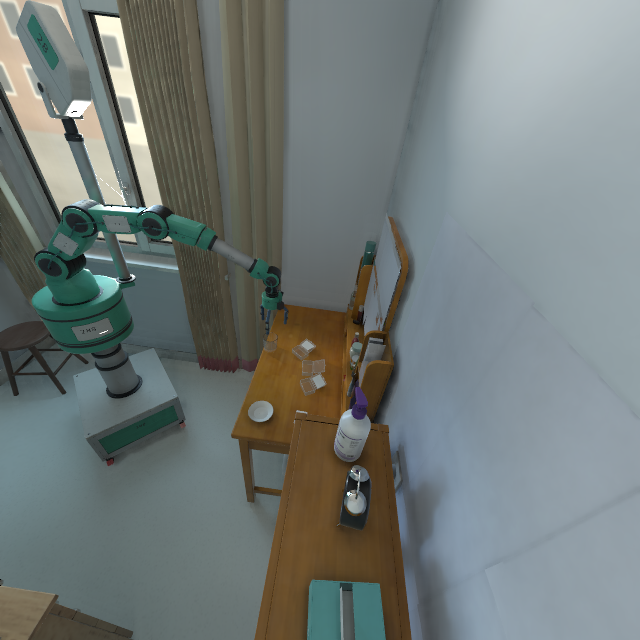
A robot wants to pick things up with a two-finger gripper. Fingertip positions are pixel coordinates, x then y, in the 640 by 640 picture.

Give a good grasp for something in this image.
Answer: [[339, 481], [377, 496]]

